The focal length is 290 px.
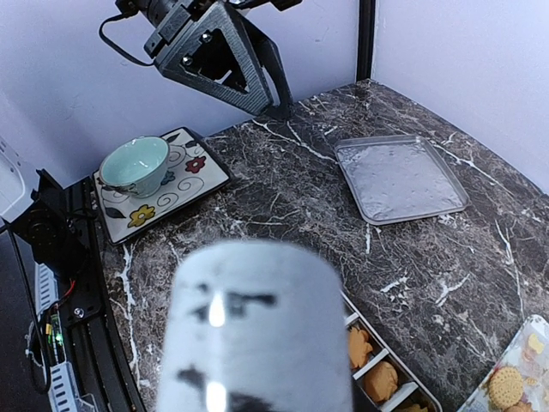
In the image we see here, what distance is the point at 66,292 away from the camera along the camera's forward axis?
0.333 m

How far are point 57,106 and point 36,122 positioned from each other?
50 millimetres

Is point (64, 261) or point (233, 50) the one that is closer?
point (233, 50)

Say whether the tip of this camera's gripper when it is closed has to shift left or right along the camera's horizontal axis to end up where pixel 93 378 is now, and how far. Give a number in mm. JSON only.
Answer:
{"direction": "left", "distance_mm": 203}

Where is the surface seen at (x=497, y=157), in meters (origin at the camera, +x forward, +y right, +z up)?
(0.452, 0.456, 0.096)

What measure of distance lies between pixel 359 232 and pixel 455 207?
0.163 meters

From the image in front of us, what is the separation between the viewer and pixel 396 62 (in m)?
0.614

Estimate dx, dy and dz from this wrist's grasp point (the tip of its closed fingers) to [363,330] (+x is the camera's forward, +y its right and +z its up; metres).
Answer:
(0.156, 0.091, -0.065)

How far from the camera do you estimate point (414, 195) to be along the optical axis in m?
0.406

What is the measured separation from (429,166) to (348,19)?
1.385 feet

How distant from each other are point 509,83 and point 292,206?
0.479 metres

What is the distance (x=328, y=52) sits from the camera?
0.629 m

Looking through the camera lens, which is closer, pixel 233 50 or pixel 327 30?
pixel 233 50

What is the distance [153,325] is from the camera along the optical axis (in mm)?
312

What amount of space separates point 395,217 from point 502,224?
0.188 metres

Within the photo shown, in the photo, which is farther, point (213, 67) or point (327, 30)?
point (327, 30)

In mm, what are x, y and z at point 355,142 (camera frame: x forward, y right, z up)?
(496, 157, 112)

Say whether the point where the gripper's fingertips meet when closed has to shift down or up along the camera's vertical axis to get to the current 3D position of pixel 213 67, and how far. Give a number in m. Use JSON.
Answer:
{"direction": "up", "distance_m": 0.153}

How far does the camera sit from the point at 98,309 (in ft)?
1.043

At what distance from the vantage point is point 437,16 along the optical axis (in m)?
0.451

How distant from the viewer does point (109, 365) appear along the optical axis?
0.898ft

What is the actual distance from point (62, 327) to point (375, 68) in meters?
0.864

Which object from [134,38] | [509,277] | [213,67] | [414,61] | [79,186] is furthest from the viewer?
[414,61]

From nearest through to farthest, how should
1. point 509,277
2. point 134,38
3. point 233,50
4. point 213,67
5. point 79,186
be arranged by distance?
1. point 233,50
2. point 213,67
3. point 509,277
4. point 134,38
5. point 79,186

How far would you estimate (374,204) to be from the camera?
40.1 centimetres

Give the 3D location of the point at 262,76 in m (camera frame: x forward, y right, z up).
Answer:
(0.177, -0.002, 0.083)

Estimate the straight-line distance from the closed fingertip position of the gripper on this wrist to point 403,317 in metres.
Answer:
0.263
